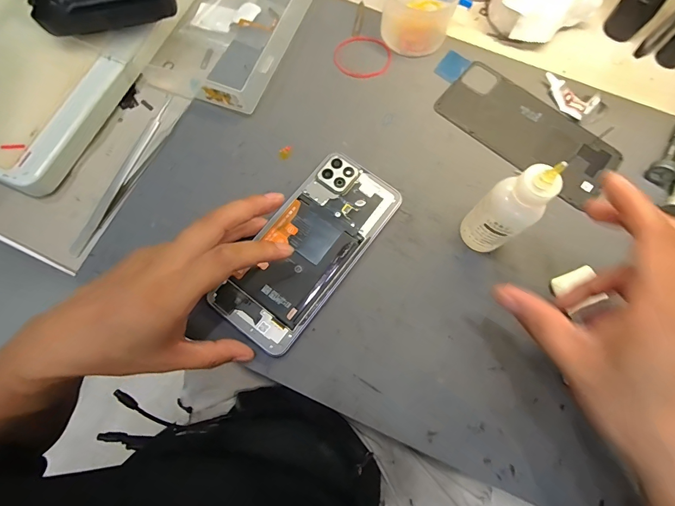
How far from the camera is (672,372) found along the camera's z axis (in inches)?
6.36

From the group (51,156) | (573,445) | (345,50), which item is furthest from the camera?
(345,50)

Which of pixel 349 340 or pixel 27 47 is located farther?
pixel 27 47

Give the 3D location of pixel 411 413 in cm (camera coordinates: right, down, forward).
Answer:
(5.2, 11.4, 25.2)

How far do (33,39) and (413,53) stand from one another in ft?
1.108

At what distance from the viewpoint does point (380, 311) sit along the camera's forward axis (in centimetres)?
26.9

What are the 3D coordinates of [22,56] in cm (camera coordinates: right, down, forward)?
(-27.5, -17.1, 31.0)

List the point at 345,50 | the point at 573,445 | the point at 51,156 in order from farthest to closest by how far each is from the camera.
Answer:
the point at 345,50, the point at 51,156, the point at 573,445

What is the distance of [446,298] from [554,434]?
0.116m

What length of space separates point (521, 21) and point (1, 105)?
449mm

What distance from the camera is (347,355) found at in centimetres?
25.8

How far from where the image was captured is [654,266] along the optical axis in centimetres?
17.4

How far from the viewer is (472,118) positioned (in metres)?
0.316

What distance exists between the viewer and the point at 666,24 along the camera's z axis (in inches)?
12.93

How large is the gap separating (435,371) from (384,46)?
0.295m

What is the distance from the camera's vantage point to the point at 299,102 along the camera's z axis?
0.317m

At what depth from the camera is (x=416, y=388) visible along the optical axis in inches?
10.04

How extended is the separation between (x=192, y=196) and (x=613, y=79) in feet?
1.302

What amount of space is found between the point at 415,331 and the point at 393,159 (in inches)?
5.74

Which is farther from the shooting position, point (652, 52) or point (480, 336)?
point (652, 52)

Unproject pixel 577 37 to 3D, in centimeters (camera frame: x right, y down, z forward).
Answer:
(23.4, -21.0, 34.7)

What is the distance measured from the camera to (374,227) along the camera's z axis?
281 mm

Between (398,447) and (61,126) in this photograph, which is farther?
(398,447)
